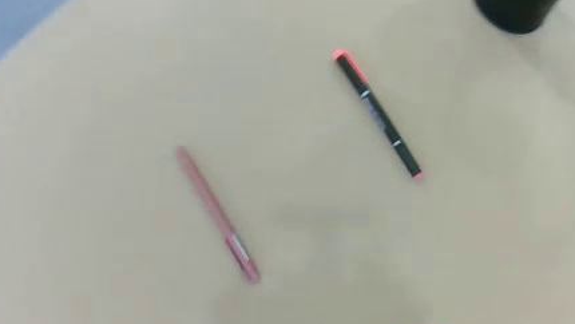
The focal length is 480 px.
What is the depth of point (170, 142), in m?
0.451
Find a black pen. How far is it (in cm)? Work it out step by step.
Position in the image: (344, 59)
Edge pixels: (338, 51), (422, 177)
Size in the image = √((422 − 338)² + (177 − 51)²) = 151 px
True size ≈ 13.7 cm
Depth = focal length × true size / size in the image = 480 × 13.7 / 151 = 43.5 cm
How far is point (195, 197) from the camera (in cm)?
44.4
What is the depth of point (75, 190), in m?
0.464
